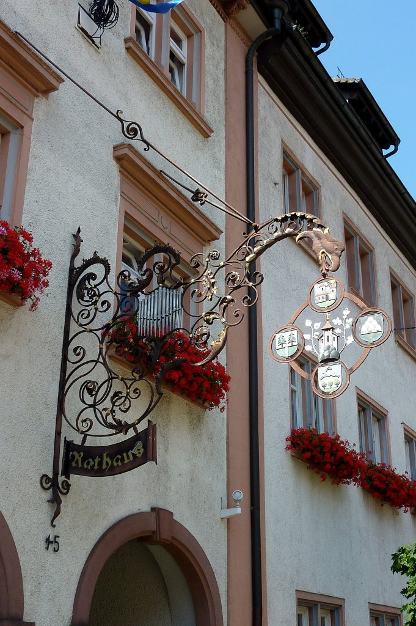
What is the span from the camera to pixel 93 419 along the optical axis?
24.5 feet

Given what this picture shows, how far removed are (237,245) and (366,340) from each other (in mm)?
3783

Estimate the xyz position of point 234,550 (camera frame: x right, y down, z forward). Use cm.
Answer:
(28, 249, 917)

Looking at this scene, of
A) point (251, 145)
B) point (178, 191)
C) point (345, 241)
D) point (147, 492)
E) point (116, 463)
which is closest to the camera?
point (116, 463)

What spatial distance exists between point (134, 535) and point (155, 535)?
0.97 feet

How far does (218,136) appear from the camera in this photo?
11133 millimetres

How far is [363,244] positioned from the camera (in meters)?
16.2

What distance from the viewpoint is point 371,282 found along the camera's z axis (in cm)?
1622

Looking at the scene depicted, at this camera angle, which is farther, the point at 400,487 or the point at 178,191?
the point at 400,487

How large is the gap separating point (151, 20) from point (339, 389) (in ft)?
17.2

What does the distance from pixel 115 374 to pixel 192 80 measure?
541 centimetres

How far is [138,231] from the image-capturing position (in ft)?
29.7

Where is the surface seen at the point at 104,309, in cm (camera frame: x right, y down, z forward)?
(-95, -4, 803)

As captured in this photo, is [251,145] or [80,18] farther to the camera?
[251,145]

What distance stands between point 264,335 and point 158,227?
2447 millimetres

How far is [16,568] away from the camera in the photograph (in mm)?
6242

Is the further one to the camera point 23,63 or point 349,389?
point 349,389

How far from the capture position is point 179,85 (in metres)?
10.9

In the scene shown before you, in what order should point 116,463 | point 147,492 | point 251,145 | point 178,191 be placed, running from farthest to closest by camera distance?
1. point 251,145
2. point 178,191
3. point 147,492
4. point 116,463

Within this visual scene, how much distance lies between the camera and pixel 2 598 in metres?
6.14

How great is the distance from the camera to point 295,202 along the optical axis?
13477 mm

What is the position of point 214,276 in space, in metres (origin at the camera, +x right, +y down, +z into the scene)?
(0.05, -0.30, 7.17)

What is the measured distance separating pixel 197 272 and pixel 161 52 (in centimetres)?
273
